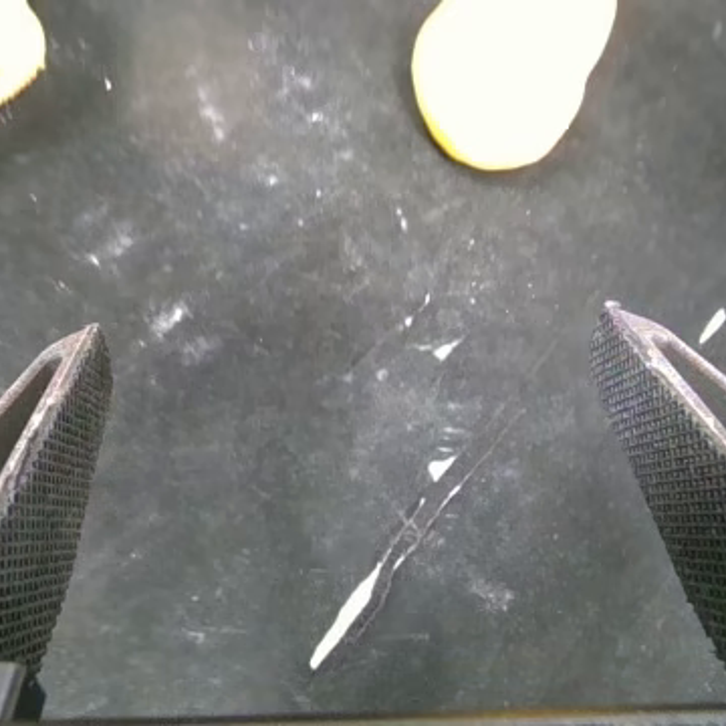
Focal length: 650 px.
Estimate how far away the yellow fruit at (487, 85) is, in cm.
26.2
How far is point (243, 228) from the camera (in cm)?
25.6
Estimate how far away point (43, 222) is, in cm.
24.0
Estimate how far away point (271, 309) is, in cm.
24.8
